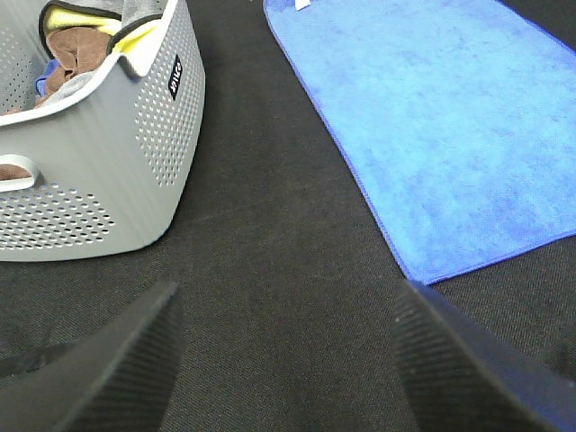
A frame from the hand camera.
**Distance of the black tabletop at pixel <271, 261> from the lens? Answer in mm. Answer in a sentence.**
It's roughly 424 mm from the lens.

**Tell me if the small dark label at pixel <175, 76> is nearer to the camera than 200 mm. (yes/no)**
No.

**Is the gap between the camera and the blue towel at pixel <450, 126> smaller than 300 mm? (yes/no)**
No.

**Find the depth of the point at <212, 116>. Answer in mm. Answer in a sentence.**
The depth is 584 mm.

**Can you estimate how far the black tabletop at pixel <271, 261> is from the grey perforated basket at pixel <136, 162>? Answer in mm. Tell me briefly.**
About 152 mm.

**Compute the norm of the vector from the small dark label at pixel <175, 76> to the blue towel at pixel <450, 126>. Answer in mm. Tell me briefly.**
Looks like 313 mm.

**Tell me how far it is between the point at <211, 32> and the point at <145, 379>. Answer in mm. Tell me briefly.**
Best guess: 712 mm.

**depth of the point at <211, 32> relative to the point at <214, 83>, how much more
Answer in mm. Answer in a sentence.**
That's about 95 mm.

